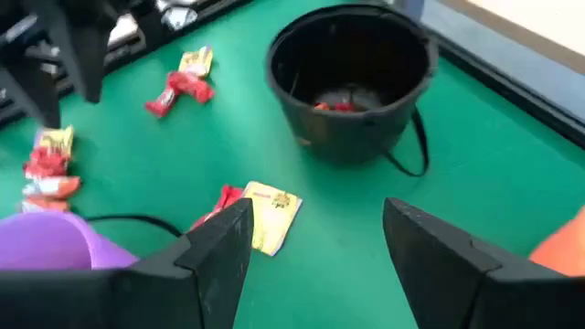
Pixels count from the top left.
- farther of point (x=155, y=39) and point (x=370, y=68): point (x=155, y=39)
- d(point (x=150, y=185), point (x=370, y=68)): 14.0 in
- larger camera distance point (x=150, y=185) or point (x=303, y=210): point (x=150, y=185)
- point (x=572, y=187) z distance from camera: 13.1 in
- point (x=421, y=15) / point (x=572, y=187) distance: 14.2 in
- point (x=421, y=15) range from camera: 20.7 in
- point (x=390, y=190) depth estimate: 14.4 in
